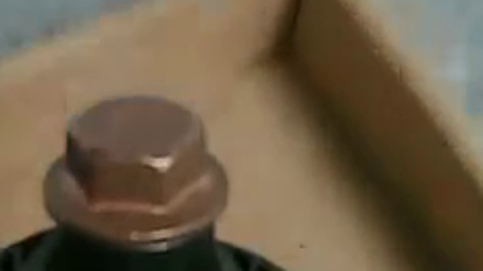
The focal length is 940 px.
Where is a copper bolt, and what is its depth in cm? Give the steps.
Pixel: (136, 180)
Endpoints: (67, 144), (224, 201)
Span in pixels = sqrt((224 - 67)^2 + (201 - 144)^2) = 167 px
Real span: about 1.8 cm
Distance from the camera = focal length * real span / span in pixels = 940 * 1.8 / 167 = 10.1 cm
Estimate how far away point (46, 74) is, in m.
0.21
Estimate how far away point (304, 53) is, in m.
0.24
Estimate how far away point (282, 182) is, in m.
0.22
